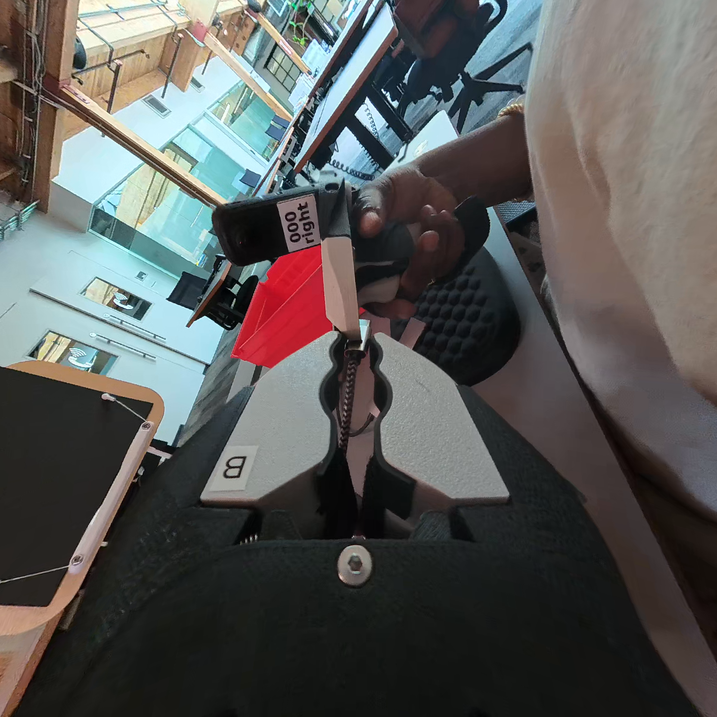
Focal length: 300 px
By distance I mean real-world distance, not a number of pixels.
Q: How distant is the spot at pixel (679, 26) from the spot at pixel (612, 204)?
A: 2.3 in
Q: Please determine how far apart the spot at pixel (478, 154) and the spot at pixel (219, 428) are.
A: 10.3 in
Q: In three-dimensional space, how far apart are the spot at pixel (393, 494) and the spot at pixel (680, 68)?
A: 5.3 in
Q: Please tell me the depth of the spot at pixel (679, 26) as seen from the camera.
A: 3.2 in
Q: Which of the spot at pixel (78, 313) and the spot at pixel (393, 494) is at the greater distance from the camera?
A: the spot at pixel (78, 313)
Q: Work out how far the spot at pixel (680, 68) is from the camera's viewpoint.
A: 3.2 in
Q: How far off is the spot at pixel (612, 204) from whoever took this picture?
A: 5.1 in
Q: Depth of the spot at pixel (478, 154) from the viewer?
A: 9.0 in
